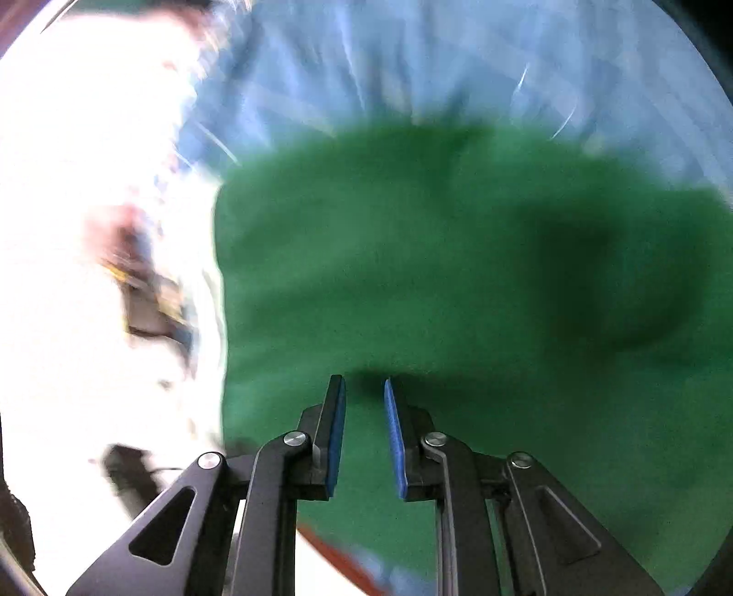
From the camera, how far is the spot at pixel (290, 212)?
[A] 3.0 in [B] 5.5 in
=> [B]
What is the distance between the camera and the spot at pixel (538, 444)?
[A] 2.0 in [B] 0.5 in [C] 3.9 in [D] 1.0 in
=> [C]
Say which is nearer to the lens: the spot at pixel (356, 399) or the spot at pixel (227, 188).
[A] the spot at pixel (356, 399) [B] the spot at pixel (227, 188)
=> [A]
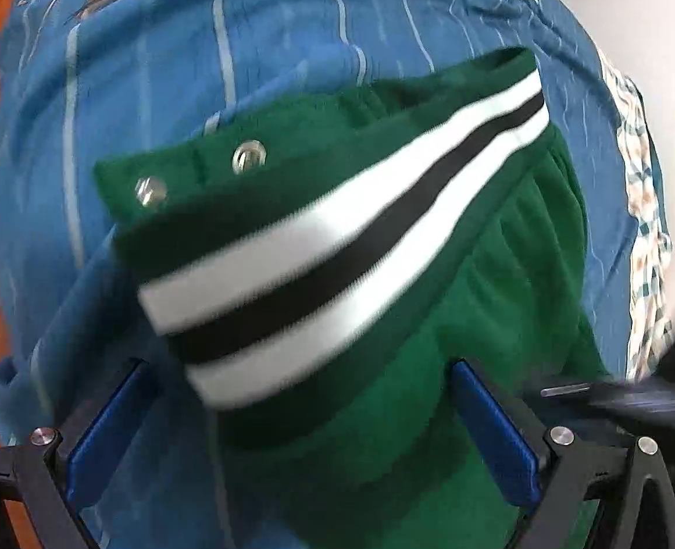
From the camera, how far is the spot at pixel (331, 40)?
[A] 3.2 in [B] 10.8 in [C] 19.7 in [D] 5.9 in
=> [D]
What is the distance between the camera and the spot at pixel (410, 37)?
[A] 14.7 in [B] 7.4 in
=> [B]
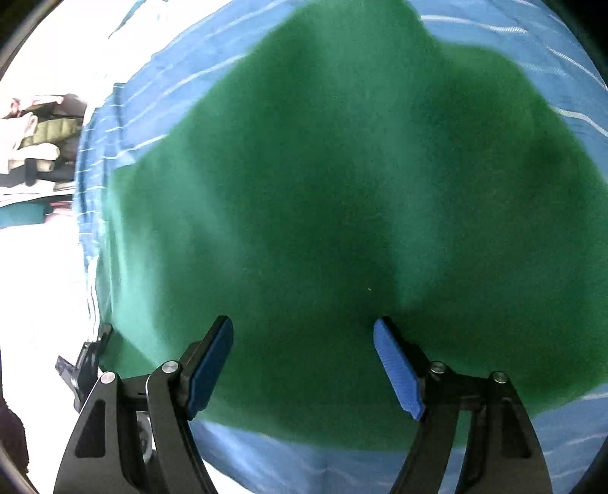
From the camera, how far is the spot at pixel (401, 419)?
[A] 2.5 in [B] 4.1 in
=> [B]
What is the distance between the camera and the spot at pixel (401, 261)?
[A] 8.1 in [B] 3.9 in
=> [B]
